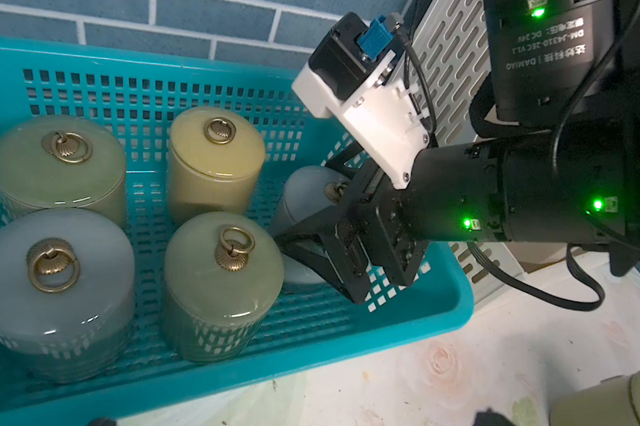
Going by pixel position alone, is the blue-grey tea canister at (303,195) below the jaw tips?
No.

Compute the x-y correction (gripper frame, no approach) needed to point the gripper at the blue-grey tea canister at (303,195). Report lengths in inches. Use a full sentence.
In the gripper's frame, pointing the fingers straight at the blue-grey tea canister at (303,195) calls for a shift of 0.3 inches to the right and 1.3 inches down.

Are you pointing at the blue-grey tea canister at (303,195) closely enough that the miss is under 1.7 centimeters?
No

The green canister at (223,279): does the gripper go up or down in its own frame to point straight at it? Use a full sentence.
For pointing at the green canister at (223,279), the required vertical shift in gripper coordinates is down.

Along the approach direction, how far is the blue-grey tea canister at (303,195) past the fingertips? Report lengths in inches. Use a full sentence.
Projected onto the approach axis, the distance from the fingertips to the blue-grey tea canister at (303,195) comes to 7.9 inches.

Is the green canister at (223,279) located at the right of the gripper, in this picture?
No

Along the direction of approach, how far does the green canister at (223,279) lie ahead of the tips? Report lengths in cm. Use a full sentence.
The axial distance from the jaws to the green canister at (223,279) is 12.7 centimeters.

